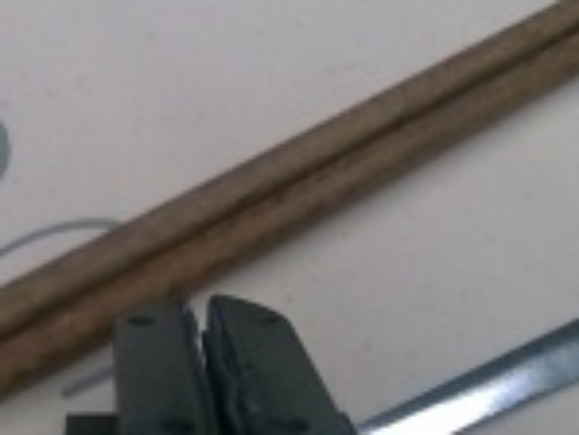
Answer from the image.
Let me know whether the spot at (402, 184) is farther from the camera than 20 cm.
no
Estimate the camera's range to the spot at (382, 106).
13.3 cm
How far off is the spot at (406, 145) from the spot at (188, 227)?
3.5 cm
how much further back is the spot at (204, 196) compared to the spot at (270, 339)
3.4 cm
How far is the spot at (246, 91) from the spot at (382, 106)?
2.1 cm
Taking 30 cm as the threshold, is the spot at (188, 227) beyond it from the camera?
no
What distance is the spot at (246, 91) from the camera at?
13.8 cm
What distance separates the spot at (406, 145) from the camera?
13.3 cm
